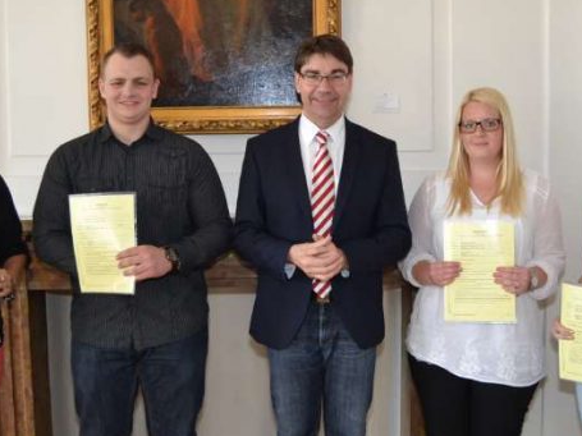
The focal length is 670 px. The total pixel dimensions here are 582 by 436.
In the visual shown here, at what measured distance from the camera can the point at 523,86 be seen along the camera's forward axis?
3.38m

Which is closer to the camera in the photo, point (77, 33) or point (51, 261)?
point (51, 261)

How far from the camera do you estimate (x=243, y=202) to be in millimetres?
2358

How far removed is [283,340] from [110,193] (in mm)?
756

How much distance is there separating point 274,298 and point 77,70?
5.77 feet

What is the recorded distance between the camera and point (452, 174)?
239 centimetres

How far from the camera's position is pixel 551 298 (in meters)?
3.33

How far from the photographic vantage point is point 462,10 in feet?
11.0

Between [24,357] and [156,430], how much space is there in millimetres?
796

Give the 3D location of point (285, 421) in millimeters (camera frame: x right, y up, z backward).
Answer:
(-18, -712, -2314)

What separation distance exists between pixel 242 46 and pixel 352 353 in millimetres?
1702

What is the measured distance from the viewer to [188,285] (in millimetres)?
2320

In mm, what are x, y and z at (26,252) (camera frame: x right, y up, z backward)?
(-979, -128, -2437)

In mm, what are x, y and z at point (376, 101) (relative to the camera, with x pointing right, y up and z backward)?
(429, 584, -3369)

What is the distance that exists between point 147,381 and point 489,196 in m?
1.36

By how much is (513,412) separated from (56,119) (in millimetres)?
2486

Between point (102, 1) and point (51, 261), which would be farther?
point (102, 1)

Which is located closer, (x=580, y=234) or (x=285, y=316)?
(x=285, y=316)

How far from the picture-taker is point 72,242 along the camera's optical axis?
2252mm

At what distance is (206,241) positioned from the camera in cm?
224

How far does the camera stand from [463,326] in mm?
2283
